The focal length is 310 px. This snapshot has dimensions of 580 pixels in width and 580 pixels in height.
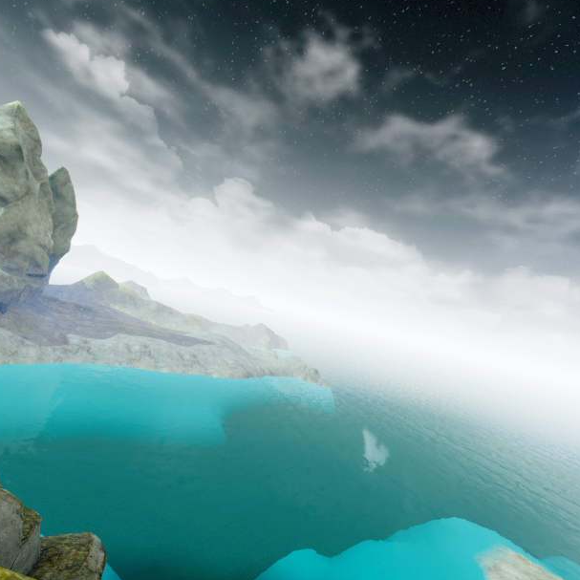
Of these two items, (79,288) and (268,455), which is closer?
(268,455)

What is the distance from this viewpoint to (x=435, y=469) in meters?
58.6

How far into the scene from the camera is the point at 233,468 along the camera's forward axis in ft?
120

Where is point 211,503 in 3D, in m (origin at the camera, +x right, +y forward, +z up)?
(-8.39, 32.69, -22.89)

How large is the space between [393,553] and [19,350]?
42.3 m

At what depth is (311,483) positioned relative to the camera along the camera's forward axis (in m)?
42.4

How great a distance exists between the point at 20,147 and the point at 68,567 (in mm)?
55037

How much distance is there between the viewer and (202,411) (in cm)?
3762

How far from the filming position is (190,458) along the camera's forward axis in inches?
1332

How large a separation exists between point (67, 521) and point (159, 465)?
8.07 meters

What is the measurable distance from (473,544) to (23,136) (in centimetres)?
7391

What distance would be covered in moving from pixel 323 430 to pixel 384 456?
14401 mm

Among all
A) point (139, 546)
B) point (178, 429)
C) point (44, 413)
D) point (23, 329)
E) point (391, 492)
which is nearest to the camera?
point (139, 546)

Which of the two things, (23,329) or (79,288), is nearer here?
(23,329)

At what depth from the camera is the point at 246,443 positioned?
154 feet

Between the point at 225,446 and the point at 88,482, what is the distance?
543 inches

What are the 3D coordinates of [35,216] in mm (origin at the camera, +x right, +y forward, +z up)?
(-38176, 46438, 10958)

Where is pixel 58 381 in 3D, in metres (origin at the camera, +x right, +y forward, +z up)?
(-26.04, 34.66, -10.40)

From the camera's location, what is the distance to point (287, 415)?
57476 millimetres

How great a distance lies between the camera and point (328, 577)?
18.1 metres

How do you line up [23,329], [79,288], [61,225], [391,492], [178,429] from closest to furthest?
[178,429] → [23,329] → [391,492] → [61,225] → [79,288]

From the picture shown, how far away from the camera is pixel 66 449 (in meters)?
29.7

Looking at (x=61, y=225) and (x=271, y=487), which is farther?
(x=61, y=225)
